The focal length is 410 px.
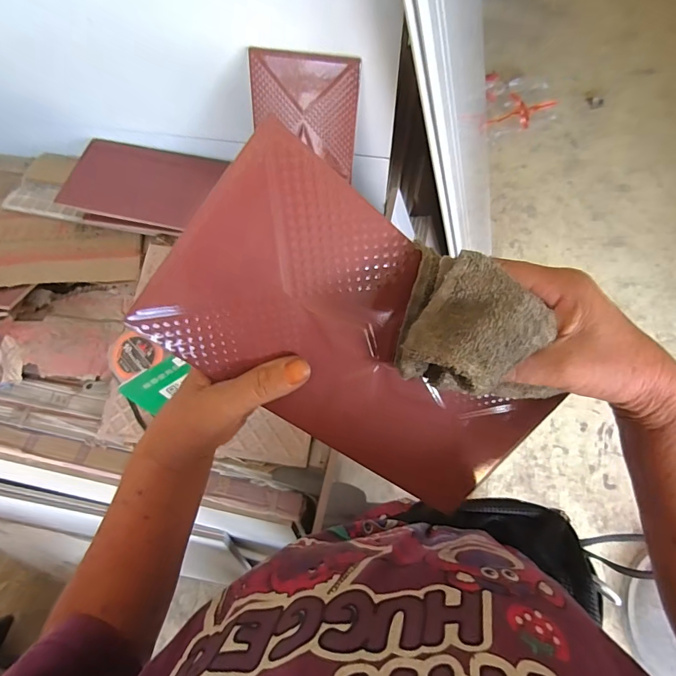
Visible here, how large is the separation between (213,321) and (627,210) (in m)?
2.040

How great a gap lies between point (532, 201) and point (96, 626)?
1946 mm

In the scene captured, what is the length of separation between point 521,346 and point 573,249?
1.735 metres

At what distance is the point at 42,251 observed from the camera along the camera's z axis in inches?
24.91

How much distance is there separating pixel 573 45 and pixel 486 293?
2.793m

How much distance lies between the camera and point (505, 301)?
0.208 m

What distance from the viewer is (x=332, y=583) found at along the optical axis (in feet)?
0.831

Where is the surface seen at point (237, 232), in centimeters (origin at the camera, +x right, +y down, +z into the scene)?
(-5.5, -5.7, 22.3)

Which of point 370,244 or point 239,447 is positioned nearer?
point 370,244

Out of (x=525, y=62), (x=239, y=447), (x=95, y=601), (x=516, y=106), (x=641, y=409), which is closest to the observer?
(x=641, y=409)

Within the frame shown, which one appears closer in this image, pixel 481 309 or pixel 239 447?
pixel 481 309

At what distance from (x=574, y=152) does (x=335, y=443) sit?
6.733 ft

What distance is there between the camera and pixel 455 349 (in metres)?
0.201

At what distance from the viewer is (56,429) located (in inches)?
23.98

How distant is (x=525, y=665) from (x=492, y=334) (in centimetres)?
15.6

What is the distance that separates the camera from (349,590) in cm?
24.4

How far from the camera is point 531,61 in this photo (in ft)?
7.199

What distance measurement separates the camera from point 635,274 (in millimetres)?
1620

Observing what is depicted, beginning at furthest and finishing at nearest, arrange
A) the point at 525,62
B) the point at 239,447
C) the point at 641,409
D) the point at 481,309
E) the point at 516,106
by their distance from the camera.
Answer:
the point at 525,62, the point at 516,106, the point at 239,447, the point at 641,409, the point at 481,309

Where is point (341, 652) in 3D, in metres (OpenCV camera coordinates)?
(0.002, 0.157, 0.204)

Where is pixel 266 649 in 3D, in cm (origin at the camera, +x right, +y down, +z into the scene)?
(-3.8, 16.5, 21.8)

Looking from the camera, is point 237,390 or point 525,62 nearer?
point 237,390

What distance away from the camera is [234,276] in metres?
0.234
